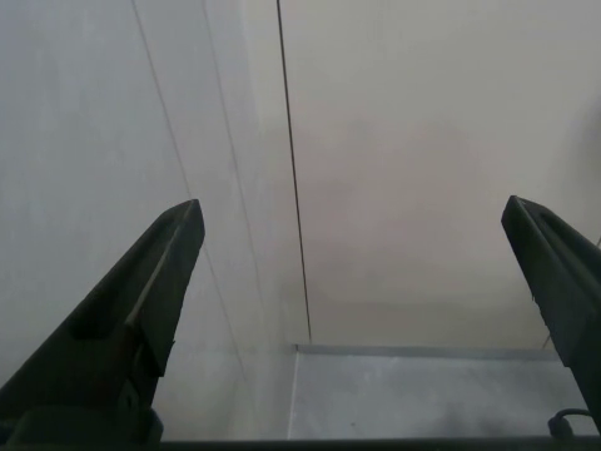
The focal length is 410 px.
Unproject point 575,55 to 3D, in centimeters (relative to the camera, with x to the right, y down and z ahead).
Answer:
(28.1, -17.4, 39.8)

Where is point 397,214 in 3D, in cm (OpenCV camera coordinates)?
(13.0, -1.4, 53.8)

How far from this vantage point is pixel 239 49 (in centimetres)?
40.8

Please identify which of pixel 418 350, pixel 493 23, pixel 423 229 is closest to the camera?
pixel 493 23

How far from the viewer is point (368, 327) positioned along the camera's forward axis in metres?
0.69

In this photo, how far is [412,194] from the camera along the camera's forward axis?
51.6 cm

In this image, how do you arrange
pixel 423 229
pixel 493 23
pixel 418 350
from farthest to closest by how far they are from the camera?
pixel 418 350 → pixel 423 229 → pixel 493 23

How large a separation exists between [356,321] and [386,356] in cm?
17.3

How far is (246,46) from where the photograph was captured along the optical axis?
1.387ft

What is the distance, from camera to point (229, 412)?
1.266ft

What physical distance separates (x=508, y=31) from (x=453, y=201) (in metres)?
0.20

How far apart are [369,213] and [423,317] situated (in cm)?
24.1

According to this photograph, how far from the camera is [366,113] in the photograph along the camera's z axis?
0.46 m

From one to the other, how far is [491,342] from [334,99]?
1.729ft

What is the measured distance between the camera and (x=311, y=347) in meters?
0.80

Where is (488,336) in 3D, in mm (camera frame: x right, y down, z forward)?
(330, 195, 690)

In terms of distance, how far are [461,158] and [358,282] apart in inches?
9.49

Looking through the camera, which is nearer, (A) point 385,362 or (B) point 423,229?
(B) point 423,229

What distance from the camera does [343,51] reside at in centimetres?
41.7

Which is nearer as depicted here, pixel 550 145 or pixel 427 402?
pixel 550 145

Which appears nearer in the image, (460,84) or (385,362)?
(460,84)

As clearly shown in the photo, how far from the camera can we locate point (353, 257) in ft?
1.91

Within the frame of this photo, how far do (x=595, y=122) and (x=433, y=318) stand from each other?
37.4 cm
